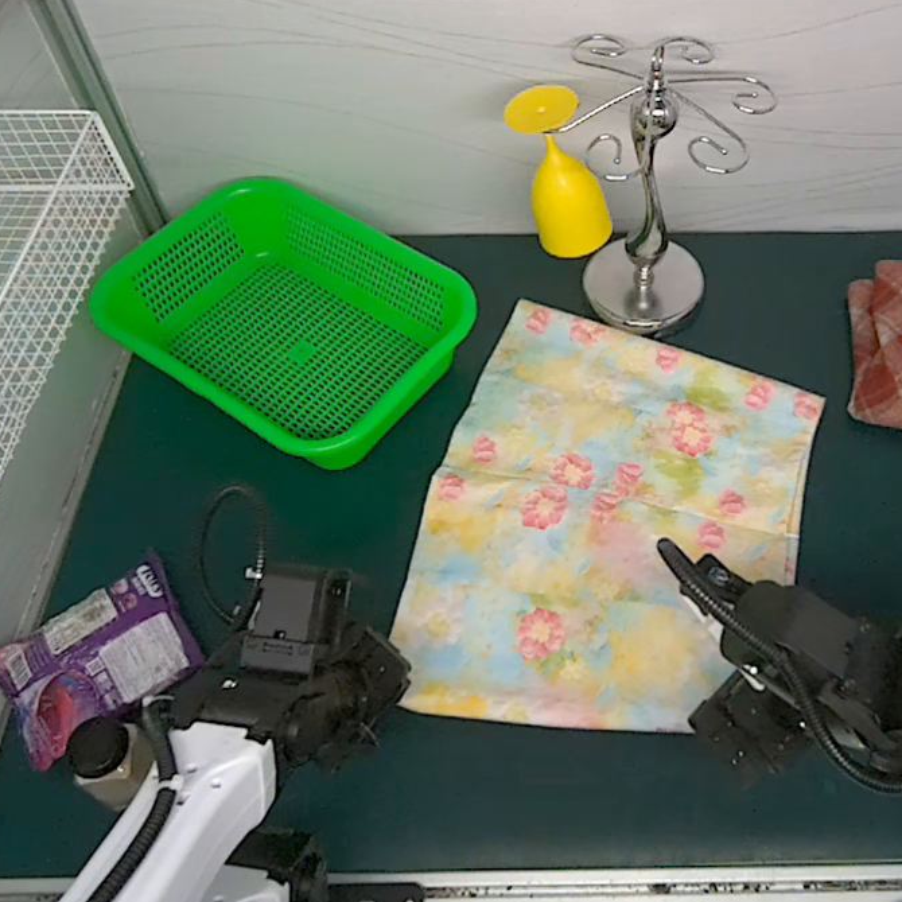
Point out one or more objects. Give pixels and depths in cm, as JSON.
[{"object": "chrome cup holder stand", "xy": [650, 280], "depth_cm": 116.9}, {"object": "green plastic basket", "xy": [303, 318], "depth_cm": 114.7}, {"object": "yellow plastic goblet", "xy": [571, 203], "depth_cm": 103.8}]
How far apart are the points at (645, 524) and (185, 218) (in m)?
0.645
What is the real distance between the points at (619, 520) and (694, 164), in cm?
35.2
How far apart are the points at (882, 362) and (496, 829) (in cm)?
59.8
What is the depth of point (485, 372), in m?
1.106
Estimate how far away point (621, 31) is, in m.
1.044
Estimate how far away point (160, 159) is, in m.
1.172
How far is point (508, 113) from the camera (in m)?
0.978
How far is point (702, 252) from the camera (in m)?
1.195
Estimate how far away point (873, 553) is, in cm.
97.2
